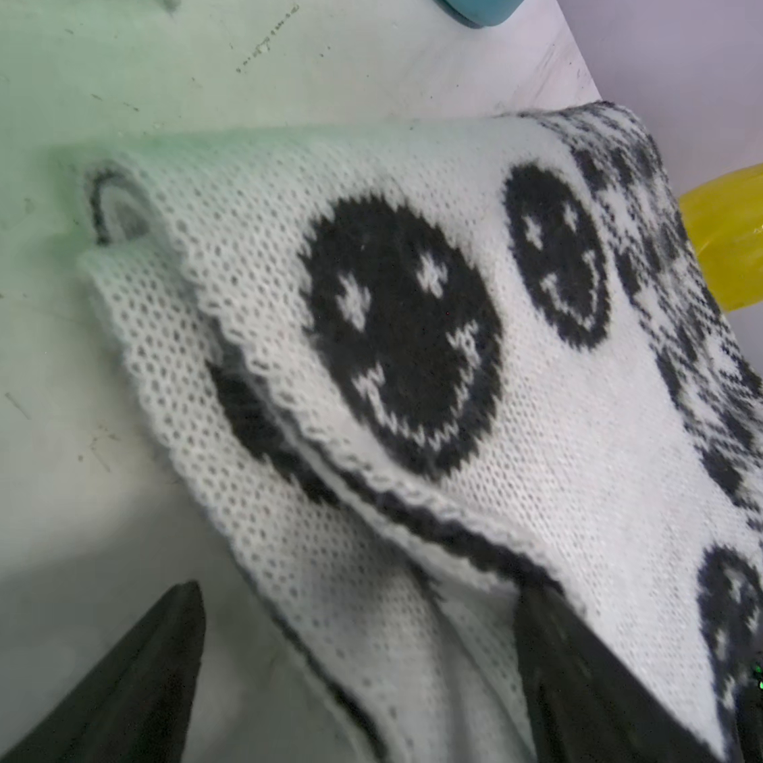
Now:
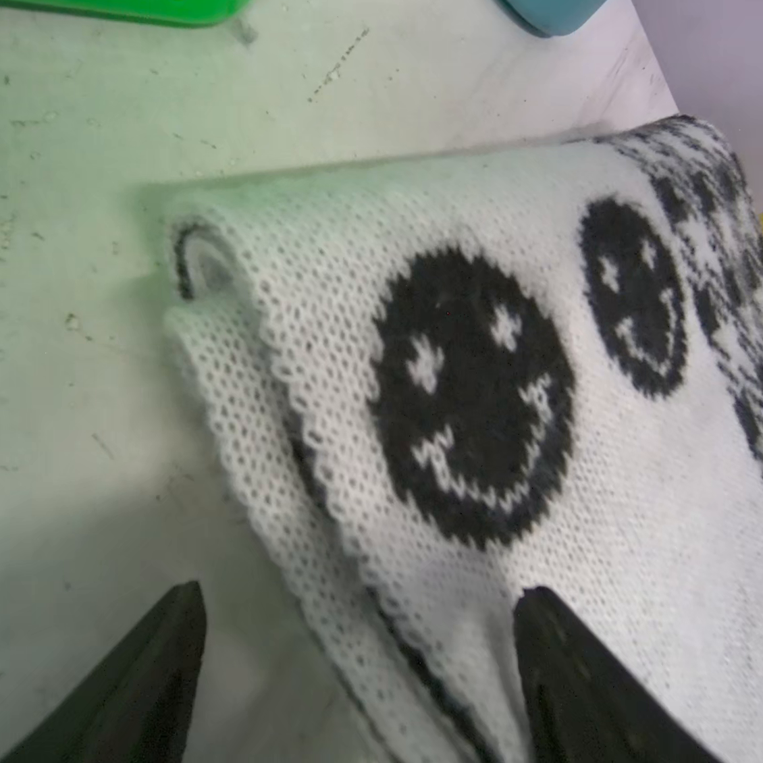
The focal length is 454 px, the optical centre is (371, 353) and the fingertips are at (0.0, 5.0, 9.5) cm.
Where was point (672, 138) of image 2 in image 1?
[592, 118]
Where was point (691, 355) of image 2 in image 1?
[613, 312]
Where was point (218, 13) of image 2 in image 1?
out of view
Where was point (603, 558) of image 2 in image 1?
[533, 494]
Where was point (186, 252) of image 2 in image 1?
[102, 202]
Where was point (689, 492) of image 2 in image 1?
[616, 437]
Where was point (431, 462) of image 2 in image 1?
[368, 394]
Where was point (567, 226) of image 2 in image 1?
[491, 185]
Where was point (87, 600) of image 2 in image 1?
[1, 561]
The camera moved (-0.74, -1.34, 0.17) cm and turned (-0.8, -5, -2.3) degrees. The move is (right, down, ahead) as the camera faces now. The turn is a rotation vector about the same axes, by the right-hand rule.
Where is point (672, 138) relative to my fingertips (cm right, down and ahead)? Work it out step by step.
In image 1: (592, 118)
Lens distortion: small, but non-square pixels can throw off triangulation
Estimated depth ≈ 21.4 cm
Right of the camera ≈ 14.3 cm
Down from the camera ≈ -9.5 cm
Offset = (right, down, depth) - fingertips = (14.3, -9.5, 21.4) - (0.0, 5.0, 9.5) = (14.3, -14.5, 11.9) cm
Would the fingertips close on that exact spot? no
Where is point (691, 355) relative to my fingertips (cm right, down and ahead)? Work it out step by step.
In image 1: (613, 312)
Lens distortion: small, but non-square pixels can throw off triangulation
Estimated depth ≈ 17.2 cm
Right of the camera = (x - centre x) * depth / focal length = (691 - 371) * 17.2 / 454 = 12.1 cm
Down from the camera = (y - centre y) * depth / focal length = (355 - 353) * 17.2 / 454 = 0.1 cm
Offset = (right, down, depth) - fingertips = (12.1, 0.1, 17.2) - (0.0, 5.0, 9.5) = (12.1, -4.9, 7.7) cm
Would the fingertips close on that exact spot? no
